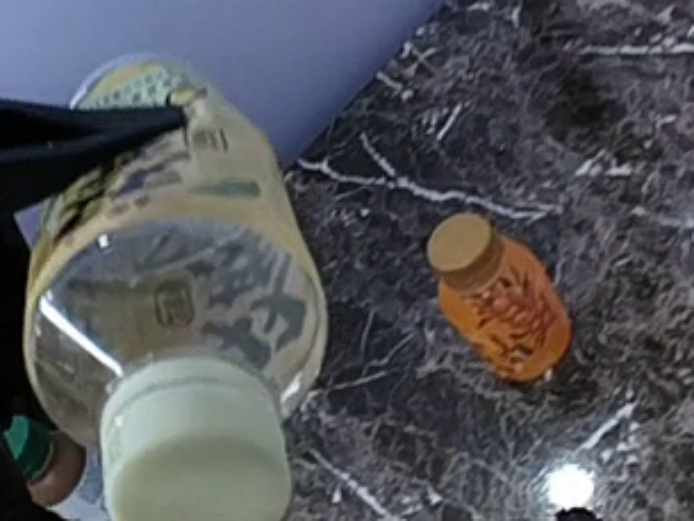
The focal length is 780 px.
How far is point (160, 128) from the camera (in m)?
0.221
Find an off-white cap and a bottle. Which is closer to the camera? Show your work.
Off-white cap: pixel (194, 458), depth ~ 11.3 cm
Bottle: pixel (499, 296), depth ~ 40.9 cm
Depths: 11.3 < 40.9
Closer to the camera: off-white cap
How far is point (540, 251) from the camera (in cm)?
51.6
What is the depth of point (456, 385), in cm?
48.6
